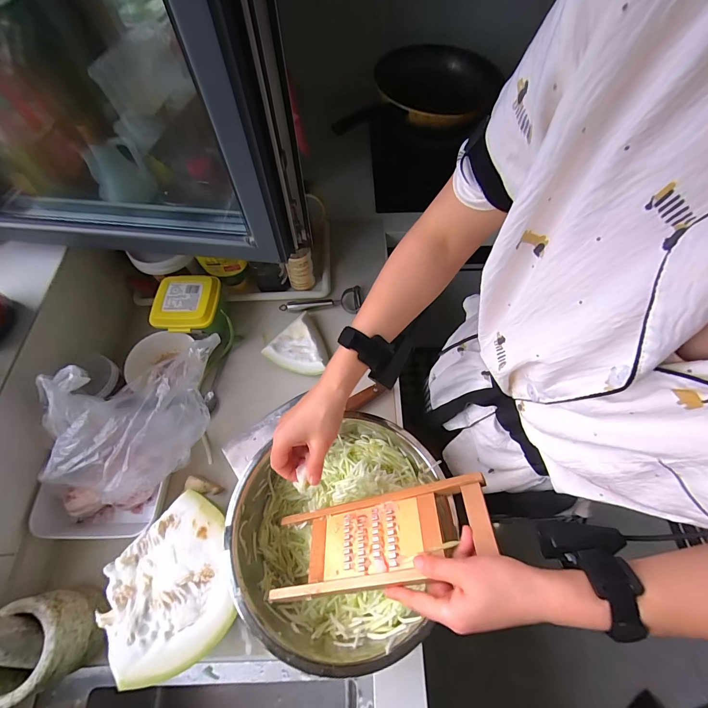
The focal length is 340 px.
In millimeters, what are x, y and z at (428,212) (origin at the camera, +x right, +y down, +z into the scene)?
(79, -151, 358)

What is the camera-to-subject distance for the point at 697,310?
0.163 meters

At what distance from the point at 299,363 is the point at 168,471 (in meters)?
0.269

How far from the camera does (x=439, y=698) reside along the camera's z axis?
41.51 inches

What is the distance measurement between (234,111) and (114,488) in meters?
0.481

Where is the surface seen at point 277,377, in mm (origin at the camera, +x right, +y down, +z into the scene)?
(-145, 44, 639)

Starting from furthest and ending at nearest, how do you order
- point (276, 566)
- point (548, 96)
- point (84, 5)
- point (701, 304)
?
point (84, 5)
point (276, 566)
point (548, 96)
point (701, 304)

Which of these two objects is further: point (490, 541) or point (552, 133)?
point (490, 541)

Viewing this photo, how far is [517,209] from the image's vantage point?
231 mm

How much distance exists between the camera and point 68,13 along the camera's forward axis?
1.864 ft

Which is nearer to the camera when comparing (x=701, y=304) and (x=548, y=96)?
(x=701, y=304)

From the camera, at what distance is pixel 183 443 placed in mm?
524

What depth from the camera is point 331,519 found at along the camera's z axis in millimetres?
432

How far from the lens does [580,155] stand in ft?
0.649

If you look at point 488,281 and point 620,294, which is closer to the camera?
point 620,294

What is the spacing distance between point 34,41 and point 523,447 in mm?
920

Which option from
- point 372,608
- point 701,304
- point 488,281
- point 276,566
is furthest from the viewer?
point 276,566

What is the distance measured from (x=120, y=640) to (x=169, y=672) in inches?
2.63

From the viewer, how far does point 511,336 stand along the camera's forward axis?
0.288 meters

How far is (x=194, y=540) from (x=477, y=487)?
0.360 m

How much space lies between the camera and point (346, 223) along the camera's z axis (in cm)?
85.7

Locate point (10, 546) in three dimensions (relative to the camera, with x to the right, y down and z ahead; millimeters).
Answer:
(-489, 274, 481)

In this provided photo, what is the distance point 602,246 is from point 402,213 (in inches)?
29.37
